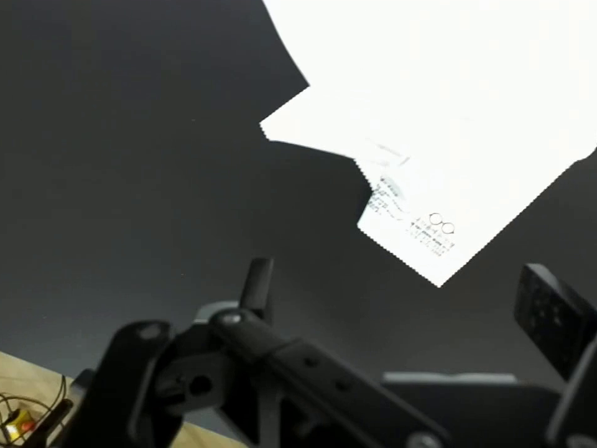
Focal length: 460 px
Which object lies further away from the lens, the spot at pixel x=253, y=331 or the cloth at pixel x=460, y=81? Reply in plain English.
The cloth at pixel x=460, y=81 is more distant.

How far does the spot at pixel x=51, y=148 lie from the point of view of this shot? Reply in plain English.
Its depth is about 39.8 cm.

Which one's further back, the spot at pixel x=508, y=95 or the spot at pixel x=93, y=104? Reply in plain English.
The spot at pixel x=93, y=104 is the farther one.

Can you tell how far the spot at pixel x=104, y=196 is from the camera? Reply in plain English.
Maybe 40.8 cm.

Work out how far the spot at pixel x=136, y=252 is from the camera's viewpoint. Reply in plain English.
Approximately 42.7 cm.

Using depth, how far is the spot at pixel x=104, y=196 from the cloth at pixel x=460, y=81? Reply in plain English.
Best guess: 30.7 cm.

Kindly provide the distance between the spot at pixel x=51, y=148 and the spot at pixel x=136, y=252. Reply in plain English.
Roughly 11.4 cm in a straight line.

